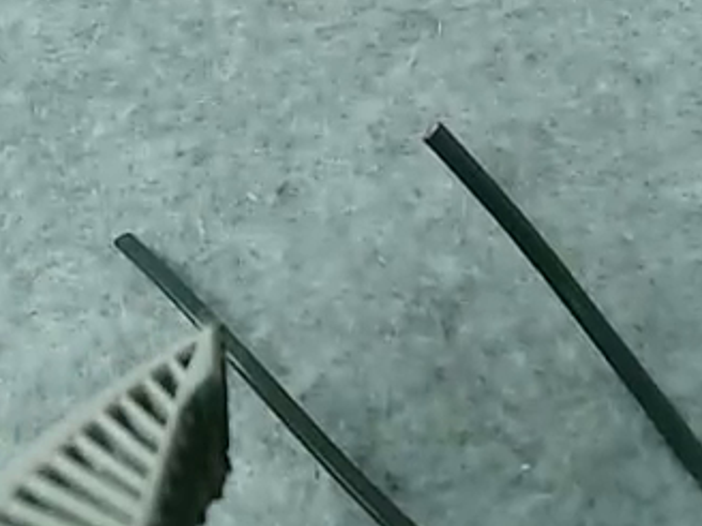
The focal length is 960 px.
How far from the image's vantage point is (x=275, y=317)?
217 mm

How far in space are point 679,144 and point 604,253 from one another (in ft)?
0.11

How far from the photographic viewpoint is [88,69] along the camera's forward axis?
0.24 meters

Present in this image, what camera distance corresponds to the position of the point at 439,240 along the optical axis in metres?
0.22

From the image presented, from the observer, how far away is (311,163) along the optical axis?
9.08 inches

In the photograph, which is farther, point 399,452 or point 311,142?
point 311,142

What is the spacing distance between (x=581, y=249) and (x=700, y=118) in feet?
0.15

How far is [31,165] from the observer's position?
0.768ft

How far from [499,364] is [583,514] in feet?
0.11

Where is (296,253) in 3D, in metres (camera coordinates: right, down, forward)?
(-0.013, -0.002, 0.222)

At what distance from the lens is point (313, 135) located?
0.766 ft

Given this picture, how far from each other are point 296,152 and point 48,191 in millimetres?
61

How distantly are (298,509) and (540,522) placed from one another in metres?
0.05

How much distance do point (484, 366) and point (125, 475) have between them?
0.12 metres

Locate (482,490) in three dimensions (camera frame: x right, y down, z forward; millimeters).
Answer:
(27, 46, 202)

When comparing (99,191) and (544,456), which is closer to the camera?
(544,456)

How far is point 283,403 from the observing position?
8.19 inches

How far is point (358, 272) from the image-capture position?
0.722 feet

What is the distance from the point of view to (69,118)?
238mm

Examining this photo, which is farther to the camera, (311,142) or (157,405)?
(311,142)

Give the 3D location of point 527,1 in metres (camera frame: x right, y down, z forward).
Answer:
(0.045, -0.067, 0.245)

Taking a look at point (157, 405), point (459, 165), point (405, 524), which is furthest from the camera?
point (459, 165)

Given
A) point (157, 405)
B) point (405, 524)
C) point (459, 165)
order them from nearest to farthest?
point (157, 405)
point (405, 524)
point (459, 165)
